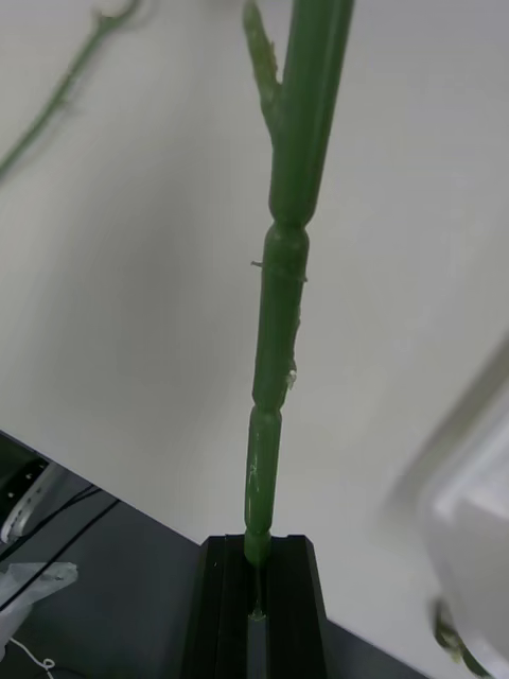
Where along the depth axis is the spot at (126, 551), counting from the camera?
roughly 1672 millimetres
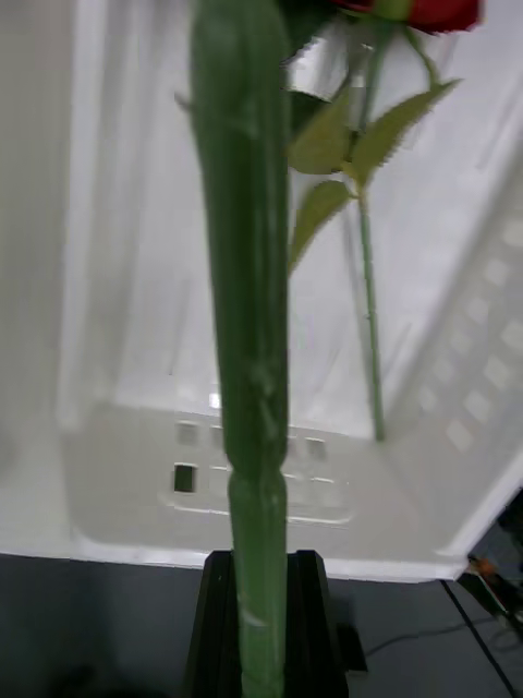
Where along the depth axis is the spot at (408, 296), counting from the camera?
roughly 297 millimetres
